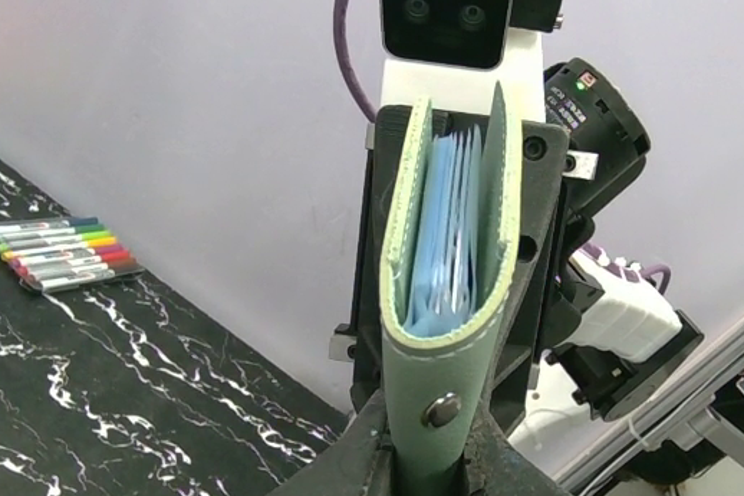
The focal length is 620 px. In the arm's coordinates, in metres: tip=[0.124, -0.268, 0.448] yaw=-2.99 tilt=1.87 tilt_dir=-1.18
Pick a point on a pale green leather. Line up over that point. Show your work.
Pale green leather: at (438, 365)
Spot straight below the gripper: below the picture
Gap right in the picture ~ -0.024 m
Gap up in the picture ~ -0.052 m (measured in the arm's xy plane; from this camera angle, the point appears above the landing spot)
Picture right, in the arm's axes = (cos(yaw), sin(yaw)) = (cos(-2.99), sin(-2.99)) = (-0.989, -0.151)
Picture up, in the arm's axes = (-sin(yaw), cos(yaw)) = (0.151, -0.989)
Move = gap right * picture right + gap up * picture up = -0.024 * (-0.989, -0.151) + (-0.052) * (0.151, -0.989) = (0.016, 0.055) m
New position = tip + move = (0.124, -0.268) + (0.016, 0.055) = (0.140, -0.213) m
Distance to move = sqrt(0.016**2 + 0.055**2) = 0.057 m
Lined up already (within 0.02 m)? 0.057 >= 0.02, so no
